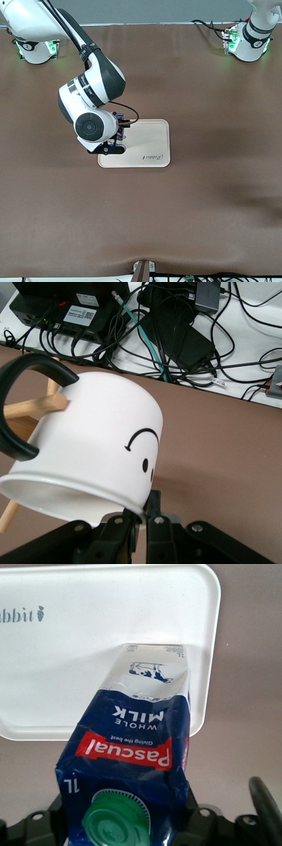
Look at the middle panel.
The picture puts the cup seen at <98, 446> at a depth of 122 millimetres.
The spot at pixel <245, 488> sits 415 millimetres from the camera.
In the comparison between the spot at pixel <23, 325> and the spot at pixel <118, 470>, the closer to the camera is the spot at pixel <118, 470>.
In camera coordinates, the spot at pixel <54, 347> has a depth of 562 millimetres.
The depth of the spot at pixel <32, 333> is 621 millimetres.
In the real scene, the spot at pixel <245, 488> and the cup seen at <98, 446> are separated by 383 millimetres, point to point.
Ranking the spot at pixel <243, 299> and the spot at pixel <242, 496> by depth, the farther comes out as the spot at pixel <243, 299>.
